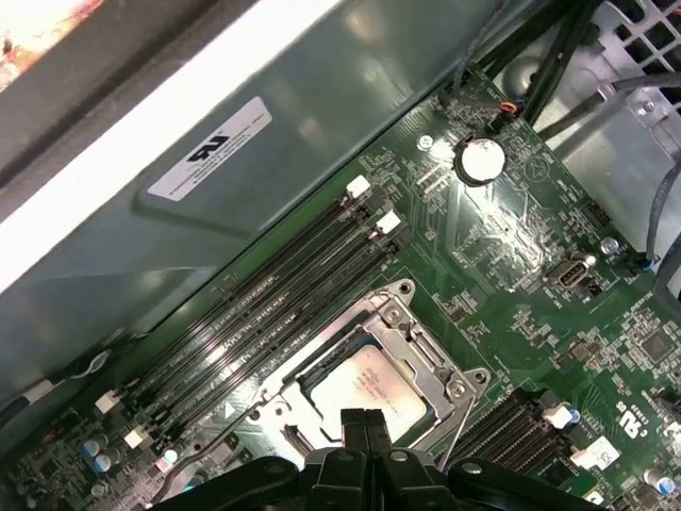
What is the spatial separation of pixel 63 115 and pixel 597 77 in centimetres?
24.8

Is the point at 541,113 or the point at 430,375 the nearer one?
the point at 430,375

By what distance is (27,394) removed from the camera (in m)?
0.156

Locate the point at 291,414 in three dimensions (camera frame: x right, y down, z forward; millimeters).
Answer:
(-22, 73, 198)

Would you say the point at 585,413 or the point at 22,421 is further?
the point at 585,413

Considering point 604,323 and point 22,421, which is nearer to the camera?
point 22,421

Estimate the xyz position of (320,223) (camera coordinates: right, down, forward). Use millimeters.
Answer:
(-8, -17, 199)

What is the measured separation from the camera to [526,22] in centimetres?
21.5

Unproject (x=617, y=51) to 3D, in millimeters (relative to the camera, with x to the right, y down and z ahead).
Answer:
(140, -104, 209)

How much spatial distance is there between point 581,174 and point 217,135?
197 millimetres

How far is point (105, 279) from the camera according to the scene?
11.3 centimetres

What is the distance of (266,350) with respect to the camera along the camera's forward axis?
201 millimetres

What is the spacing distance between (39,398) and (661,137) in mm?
307

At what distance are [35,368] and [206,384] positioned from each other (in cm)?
7.6

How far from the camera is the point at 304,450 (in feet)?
0.645

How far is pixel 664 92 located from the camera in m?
0.203

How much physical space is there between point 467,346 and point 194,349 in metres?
0.131

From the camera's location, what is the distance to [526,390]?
0.660 ft

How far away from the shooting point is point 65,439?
204mm

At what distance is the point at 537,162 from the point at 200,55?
0.617ft

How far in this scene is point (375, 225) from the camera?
0.195 metres
